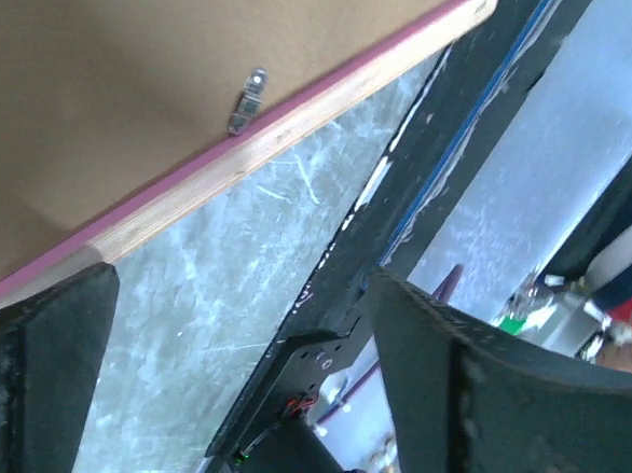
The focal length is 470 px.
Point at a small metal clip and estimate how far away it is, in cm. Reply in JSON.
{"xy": [248, 101], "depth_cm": 16.5}
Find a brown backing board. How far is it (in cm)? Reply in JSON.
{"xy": [19, 84], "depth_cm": 11.8}
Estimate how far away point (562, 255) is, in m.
0.773
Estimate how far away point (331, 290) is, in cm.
31.0
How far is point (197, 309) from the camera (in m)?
0.236
